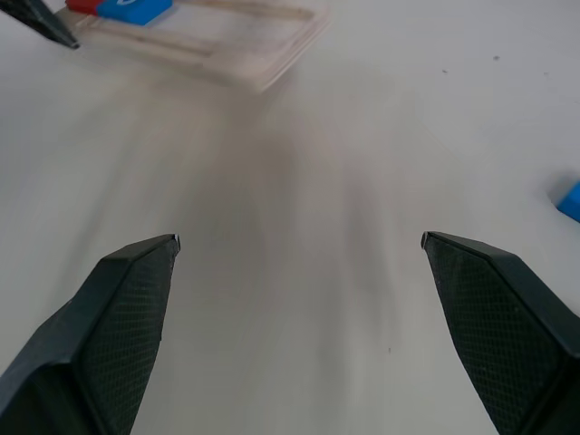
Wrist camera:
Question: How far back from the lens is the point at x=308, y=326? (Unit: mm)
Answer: 137 millimetres from the camera.

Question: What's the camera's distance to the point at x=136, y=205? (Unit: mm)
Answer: Somewhere near 177 millimetres.

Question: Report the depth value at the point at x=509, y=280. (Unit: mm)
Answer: It's 67 millimetres away.

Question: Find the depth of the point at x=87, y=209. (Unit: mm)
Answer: I'd estimate 176 millimetres.

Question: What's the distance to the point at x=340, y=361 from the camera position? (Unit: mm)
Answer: Approximately 129 millimetres.

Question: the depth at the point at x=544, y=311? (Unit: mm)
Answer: I'd say 60 millimetres.

